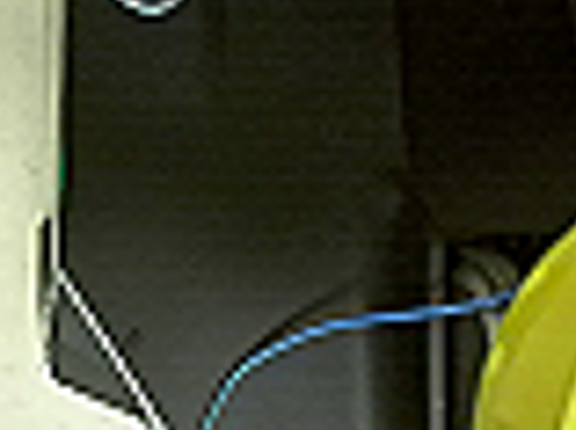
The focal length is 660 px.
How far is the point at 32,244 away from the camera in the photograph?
0.69 m

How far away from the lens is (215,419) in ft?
1.35

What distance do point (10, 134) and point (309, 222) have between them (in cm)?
40.5

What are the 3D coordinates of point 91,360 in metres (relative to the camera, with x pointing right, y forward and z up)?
(-0.120, 0.411, -0.089)

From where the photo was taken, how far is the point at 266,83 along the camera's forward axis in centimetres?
44.5

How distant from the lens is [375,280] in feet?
1.42

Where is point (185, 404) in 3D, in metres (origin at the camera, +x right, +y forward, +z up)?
(-0.063, 0.413, -0.117)

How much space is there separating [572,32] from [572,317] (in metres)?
0.48

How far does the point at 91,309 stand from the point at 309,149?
17.3 centimetres

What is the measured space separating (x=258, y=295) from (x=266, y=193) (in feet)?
0.22

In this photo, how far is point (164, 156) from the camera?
0.43 meters

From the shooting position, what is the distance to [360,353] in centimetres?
41.9

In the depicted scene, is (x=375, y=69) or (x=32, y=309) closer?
(x=375, y=69)

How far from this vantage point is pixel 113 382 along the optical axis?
1.352 ft

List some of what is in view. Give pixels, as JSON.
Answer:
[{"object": "thin blue wire", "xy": [309, 331]}]

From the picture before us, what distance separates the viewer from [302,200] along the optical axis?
0.44 metres
